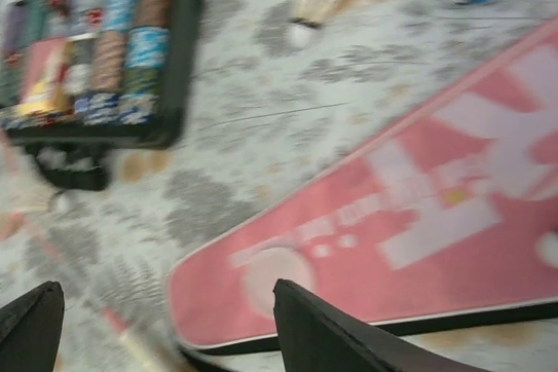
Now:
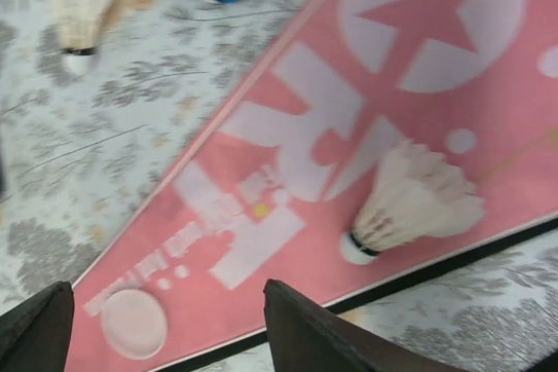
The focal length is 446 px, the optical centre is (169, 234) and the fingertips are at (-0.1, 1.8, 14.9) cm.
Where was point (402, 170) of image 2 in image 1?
out of view
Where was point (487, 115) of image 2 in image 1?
out of view
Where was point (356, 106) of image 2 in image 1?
out of view
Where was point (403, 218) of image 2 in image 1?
out of view
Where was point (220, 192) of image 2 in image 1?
[414, 171]
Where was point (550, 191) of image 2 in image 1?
out of view
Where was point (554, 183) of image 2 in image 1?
out of view
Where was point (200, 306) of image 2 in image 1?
[356, 280]
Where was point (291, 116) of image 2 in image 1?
[517, 113]
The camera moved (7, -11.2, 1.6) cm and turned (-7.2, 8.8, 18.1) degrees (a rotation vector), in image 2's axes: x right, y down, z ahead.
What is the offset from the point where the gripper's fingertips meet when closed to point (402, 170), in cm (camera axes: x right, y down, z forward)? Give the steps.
Same point in image 1: out of view, so can't triangulate
Estimated depth ≈ 25.8 cm
Right of the camera = (x - centre x) × depth / focal length = (402 - 169) × 25.8 / 446 = 13.5 cm
Down from the camera = (y - centre y) × depth / focal length = (170 - 234) × 25.8 / 446 = -3.7 cm
Offset = (right, down, depth) - fingertips = (13.5, -3.7, 25.8) - (-0.1, 1.8, 14.9) = (13.6, -5.5, 10.9) cm
Between the fingers? no
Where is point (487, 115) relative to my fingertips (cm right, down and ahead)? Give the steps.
Same point in image 1: out of view, so can't triangulate
Estimated depth ≈ 27.3 cm
Right of the camera ≈ 19.8 cm
Down from the camera ≈ -7.4 cm
Offset = (right, down, depth) - fingertips = (19.8, -7.4, 27.3) - (-0.1, 1.8, 14.9) = (19.9, -9.2, 12.4) cm
Between the fingers? no
